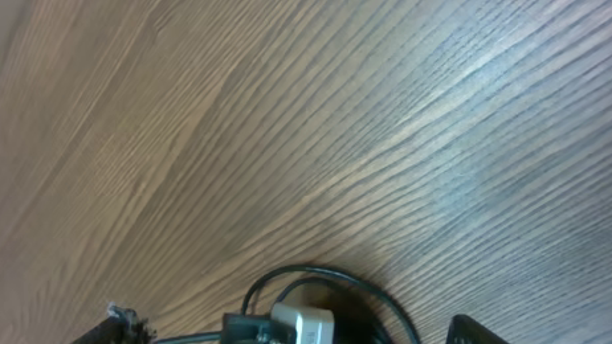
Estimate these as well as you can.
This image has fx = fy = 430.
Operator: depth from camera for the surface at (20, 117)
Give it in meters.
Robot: 0.518 meters
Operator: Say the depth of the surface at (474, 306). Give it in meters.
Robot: 0.283 meters
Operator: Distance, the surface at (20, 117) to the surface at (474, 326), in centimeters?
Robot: 58.6 centimeters
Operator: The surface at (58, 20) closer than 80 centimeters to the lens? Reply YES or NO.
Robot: YES
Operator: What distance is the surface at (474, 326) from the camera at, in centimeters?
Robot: 8.4 centimeters
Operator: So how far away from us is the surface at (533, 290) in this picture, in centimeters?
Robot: 26.4 centimeters
